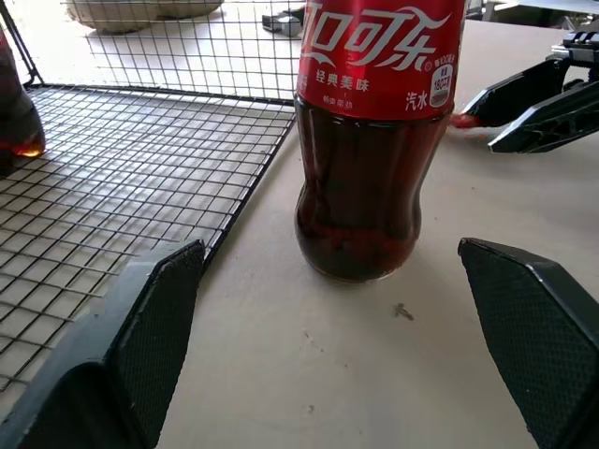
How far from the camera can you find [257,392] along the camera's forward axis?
12.9cm

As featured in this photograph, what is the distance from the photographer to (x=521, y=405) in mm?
73

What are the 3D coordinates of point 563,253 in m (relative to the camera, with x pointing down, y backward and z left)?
(0.013, -0.178, -0.128)

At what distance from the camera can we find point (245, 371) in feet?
0.442

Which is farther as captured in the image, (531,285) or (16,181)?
(16,181)

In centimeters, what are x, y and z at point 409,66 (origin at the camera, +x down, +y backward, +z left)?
(-4.9, -11.2, -3.3)

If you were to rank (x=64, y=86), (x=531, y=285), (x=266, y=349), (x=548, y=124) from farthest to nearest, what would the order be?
(x=64, y=86), (x=548, y=124), (x=266, y=349), (x=531, y=285)

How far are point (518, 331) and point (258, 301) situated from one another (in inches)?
4.16

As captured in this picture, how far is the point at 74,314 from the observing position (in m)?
0.152

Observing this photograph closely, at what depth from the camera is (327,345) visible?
144mm

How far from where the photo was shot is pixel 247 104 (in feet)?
1.013

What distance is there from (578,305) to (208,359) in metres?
0.117

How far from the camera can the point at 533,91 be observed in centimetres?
24.7

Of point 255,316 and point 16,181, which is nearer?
point 255,316

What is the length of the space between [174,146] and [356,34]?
0.180 metres

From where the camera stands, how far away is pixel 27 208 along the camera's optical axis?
0.669 feet

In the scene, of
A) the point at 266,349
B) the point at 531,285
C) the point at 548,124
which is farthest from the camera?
the point at 548,124

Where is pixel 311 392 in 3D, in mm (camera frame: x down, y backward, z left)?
(59, -130, -4)

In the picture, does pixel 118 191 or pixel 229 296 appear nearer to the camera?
pixel 229 296

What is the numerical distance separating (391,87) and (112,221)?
157 mm

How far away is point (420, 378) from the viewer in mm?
134

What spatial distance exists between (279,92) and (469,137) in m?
0.163

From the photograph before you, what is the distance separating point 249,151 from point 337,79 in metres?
0.139
